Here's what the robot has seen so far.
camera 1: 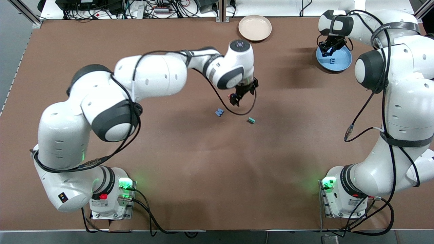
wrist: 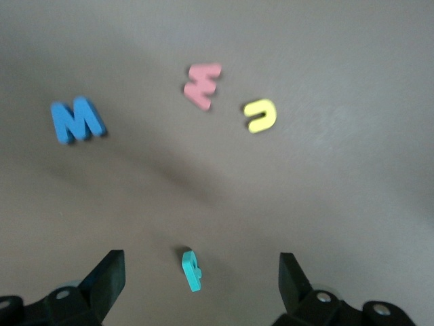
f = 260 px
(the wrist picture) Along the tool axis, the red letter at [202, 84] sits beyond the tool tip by 0.05 m.
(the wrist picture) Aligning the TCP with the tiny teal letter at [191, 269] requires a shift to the left.
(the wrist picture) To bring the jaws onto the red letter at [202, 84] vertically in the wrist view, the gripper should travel 0.12 m up.
